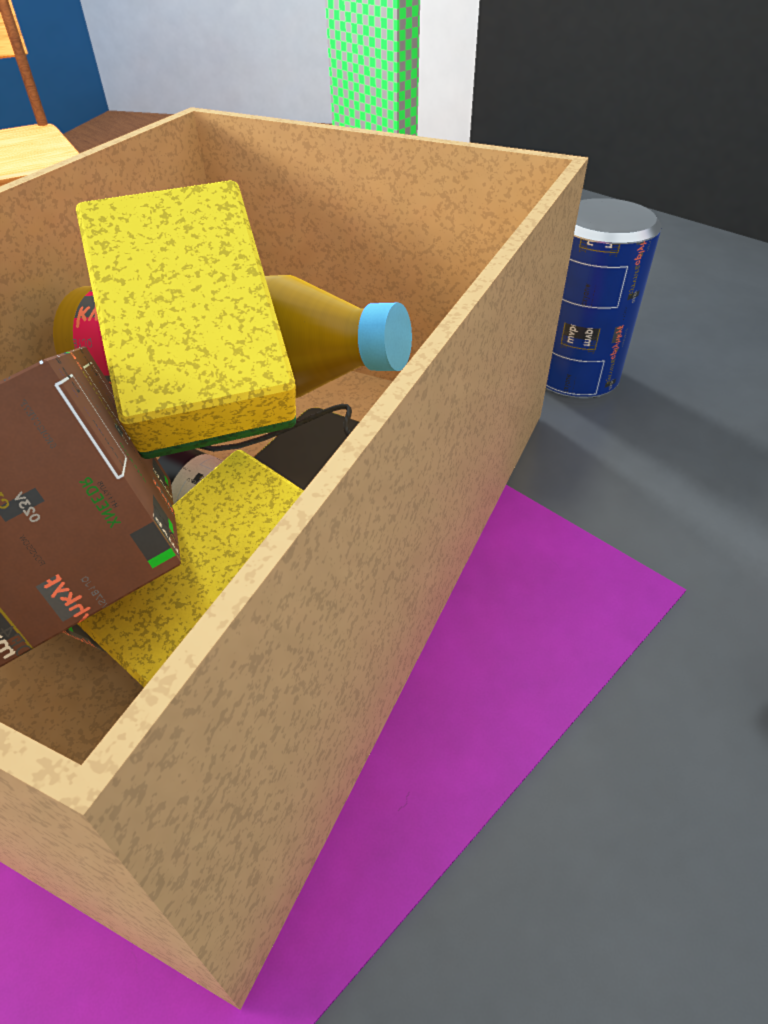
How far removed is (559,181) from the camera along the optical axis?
336 mm

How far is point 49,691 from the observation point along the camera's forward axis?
1.062 feet

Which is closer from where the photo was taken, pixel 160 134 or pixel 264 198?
pixel 160 134

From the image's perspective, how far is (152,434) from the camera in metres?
0.251

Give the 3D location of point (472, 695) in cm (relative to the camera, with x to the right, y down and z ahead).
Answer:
(4.2, 8.8, 32.3)

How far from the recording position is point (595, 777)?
0.296m

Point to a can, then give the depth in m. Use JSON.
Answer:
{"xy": [601, 296], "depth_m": 0.438}

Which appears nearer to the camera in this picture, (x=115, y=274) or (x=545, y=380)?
(x=115, y=274)

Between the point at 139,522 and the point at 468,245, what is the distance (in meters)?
0.295

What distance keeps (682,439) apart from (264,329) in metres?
0.326

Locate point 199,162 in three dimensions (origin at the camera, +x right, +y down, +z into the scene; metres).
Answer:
(-0.124, -0.235, 0.455)

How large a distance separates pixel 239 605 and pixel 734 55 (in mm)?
748

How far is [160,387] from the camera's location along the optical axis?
24.2 centimetres

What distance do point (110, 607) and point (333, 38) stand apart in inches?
86.96

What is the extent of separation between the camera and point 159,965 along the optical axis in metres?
0.246

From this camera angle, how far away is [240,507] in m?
0.273

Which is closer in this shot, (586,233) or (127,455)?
(127,455)

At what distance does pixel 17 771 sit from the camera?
12.3 cm
